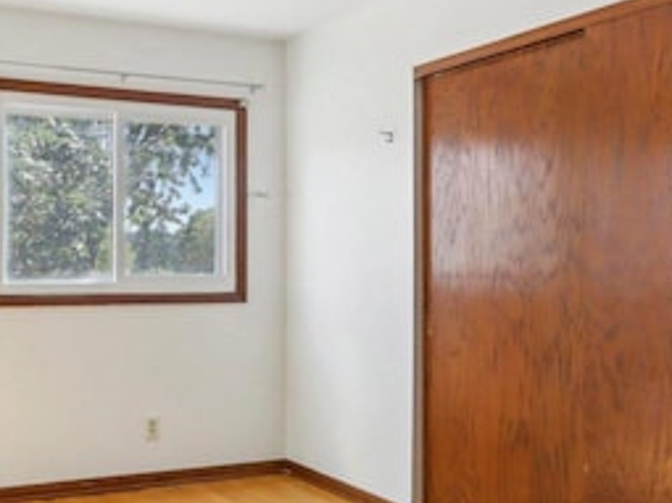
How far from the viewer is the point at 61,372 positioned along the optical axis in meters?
4.38

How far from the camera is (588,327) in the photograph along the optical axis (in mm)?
3454

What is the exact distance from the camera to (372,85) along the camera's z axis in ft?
14.7

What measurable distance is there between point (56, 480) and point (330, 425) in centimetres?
146

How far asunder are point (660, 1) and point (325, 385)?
2510 mm

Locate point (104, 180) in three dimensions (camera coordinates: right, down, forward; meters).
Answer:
(-1.23, -0.38, 4.54)

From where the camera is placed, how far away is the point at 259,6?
4433mm

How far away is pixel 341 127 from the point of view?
15.4 feet

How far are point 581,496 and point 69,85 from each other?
301 cm

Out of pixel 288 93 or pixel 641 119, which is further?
pixel 288 93

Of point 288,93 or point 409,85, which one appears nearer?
point 409,85

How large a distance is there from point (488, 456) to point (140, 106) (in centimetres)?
246

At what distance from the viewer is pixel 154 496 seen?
14.6 feet

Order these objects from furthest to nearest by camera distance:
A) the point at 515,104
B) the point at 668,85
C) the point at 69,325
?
the point at 69,325 → the point at 515,104 → the point at 668,85

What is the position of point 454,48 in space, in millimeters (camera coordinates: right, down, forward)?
(491, -878, 3988)

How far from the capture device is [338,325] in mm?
4708

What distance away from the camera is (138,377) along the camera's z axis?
15.2 feet

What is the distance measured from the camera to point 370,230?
14.7 ft

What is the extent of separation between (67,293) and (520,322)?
220 centimetres

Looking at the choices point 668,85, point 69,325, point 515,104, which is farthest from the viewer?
point 69,325

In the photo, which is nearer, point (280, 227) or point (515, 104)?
point (515, 104)

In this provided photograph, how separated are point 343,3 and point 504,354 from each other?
190 centimetres

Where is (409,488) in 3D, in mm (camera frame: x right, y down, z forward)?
(318, 1089, 4179)
